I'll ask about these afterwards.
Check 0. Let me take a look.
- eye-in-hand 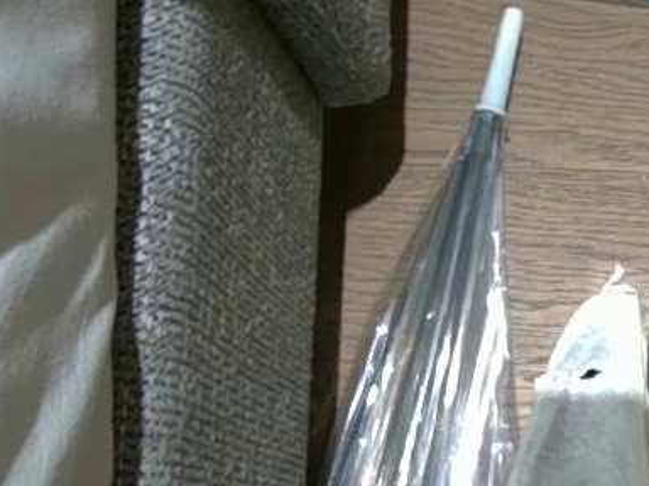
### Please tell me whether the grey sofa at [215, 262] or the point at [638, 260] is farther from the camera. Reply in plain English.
My answer is the point at [638, 260].

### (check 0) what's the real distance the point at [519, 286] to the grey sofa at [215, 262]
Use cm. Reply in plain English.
30.1 centimetres or so.

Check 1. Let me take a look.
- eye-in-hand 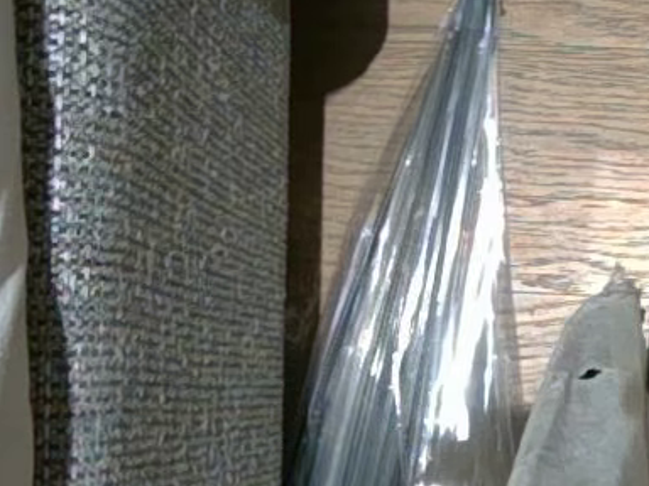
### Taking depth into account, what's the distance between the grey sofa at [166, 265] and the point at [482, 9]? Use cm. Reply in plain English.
Somewhere around 29.6 centimetres.

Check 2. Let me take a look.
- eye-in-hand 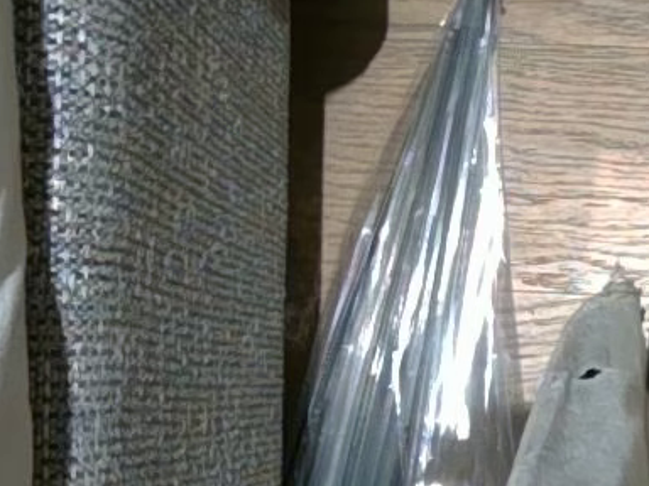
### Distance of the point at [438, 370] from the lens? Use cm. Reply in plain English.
Maybe 52.7 centimetres.

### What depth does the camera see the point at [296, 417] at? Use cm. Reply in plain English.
The depth is 57.7 centimetres.

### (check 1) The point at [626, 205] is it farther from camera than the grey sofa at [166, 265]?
Yes.

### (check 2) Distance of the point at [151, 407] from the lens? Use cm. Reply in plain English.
The depth is 32.9 centimetres.

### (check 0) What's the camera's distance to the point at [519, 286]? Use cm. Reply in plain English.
Roughly 64.6 centimetres from the viewpoint.

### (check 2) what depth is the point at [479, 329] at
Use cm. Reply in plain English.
Somewhere near 54.2 centimetres.

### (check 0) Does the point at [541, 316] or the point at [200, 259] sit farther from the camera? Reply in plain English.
the point at [541, 316]

